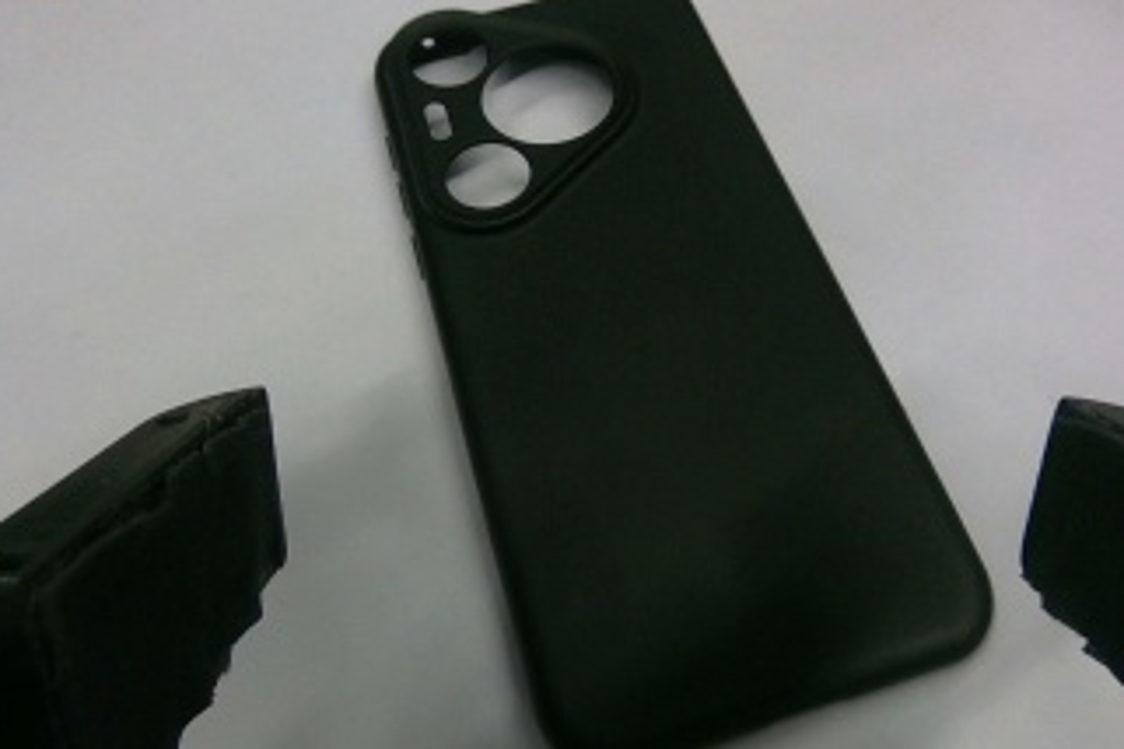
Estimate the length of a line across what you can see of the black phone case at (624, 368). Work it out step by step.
Physical span ≈ 7.4 cm
Edges: (461, 411), (847, 310)
Span in pixels = √((847 - 461)² + (411 - 310)²) = 399 px
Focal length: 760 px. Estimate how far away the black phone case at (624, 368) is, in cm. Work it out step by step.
Distance from the camera = focal length × physical span / span in pixels = 760 × 7.4 / 399 = 14.1 cm
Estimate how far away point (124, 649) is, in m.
0.063
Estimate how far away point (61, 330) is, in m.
0.157
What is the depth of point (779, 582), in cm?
12.3
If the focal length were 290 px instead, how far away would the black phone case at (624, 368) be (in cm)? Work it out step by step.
Distance from the camera = focal length × physical span / span in pixels = 290 × 7.4 / 399 = 5.4 cm
